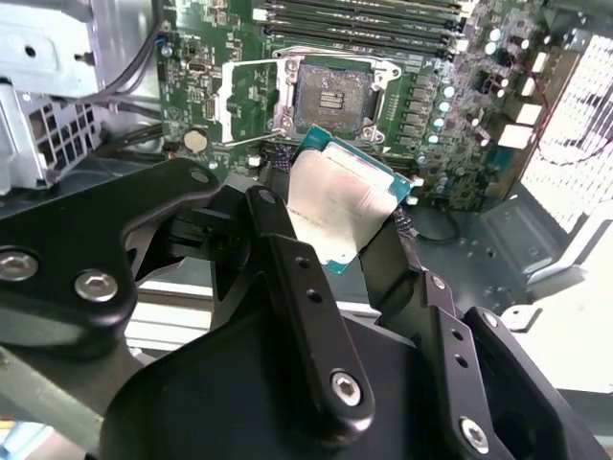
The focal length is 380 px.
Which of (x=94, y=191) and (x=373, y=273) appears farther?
(x=373, y=273)

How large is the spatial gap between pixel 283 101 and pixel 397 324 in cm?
24.0

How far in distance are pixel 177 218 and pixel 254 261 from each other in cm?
2.4

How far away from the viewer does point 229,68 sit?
0.257 metres

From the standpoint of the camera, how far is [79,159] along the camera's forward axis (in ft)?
1.055

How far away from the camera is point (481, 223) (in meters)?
0.319

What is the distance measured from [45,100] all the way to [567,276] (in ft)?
1.226

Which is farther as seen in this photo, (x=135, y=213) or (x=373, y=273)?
(x=373, y=273)

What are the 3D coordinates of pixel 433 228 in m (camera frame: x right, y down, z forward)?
(0.117, 0.000, 0.346)

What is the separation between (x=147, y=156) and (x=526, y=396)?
36.0cm

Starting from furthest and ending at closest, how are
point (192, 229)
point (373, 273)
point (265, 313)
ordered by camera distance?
point (373, 273)
point (192, 229)
point (265, 313)

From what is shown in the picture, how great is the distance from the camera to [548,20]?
27.7cm

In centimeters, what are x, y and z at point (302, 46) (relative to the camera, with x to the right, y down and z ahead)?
(-0.2, -14.0, 29.1)

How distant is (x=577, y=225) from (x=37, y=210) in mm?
283

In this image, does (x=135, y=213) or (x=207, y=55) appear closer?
(x=135, y=213)

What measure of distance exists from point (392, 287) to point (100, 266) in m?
0.094

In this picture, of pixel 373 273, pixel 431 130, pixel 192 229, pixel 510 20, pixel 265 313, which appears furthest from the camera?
pixel 431 130

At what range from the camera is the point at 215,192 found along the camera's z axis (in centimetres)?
10.4

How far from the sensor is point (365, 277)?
0.493 feet

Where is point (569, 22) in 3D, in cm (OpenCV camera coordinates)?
(18.6, -14.4, 26.4)

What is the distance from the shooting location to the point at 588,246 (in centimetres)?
23.3

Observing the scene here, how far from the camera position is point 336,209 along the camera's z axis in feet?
0.483

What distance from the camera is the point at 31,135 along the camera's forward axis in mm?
257
